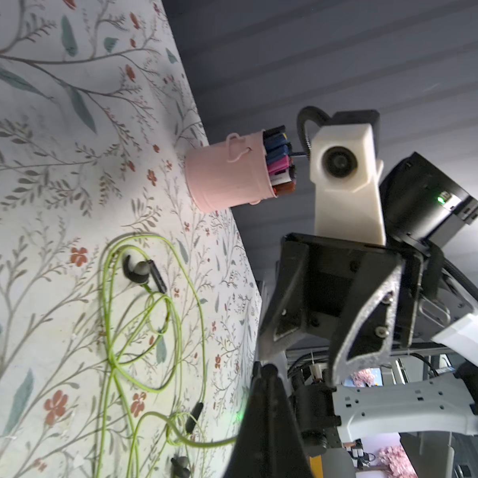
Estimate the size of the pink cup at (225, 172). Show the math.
True span ≈ 11.4 cm
Opposite edges: (186, 180), (265, 164)
Span in pixels = √((265 − 186)² + (180 − 164)²) = 81 px
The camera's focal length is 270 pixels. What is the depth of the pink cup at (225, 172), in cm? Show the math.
Depth = focal length × true span ÷ span in pixels = 270 × 11.4 ÷ 81 = 38.0 cm
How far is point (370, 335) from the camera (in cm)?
17.0
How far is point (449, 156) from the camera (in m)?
0.516
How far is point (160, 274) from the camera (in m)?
0.278
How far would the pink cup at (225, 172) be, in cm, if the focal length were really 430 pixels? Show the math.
Depth = focal length × true span ÷ span in pixels = 430 × 11.4 ÷ 81 = 60.5 cm
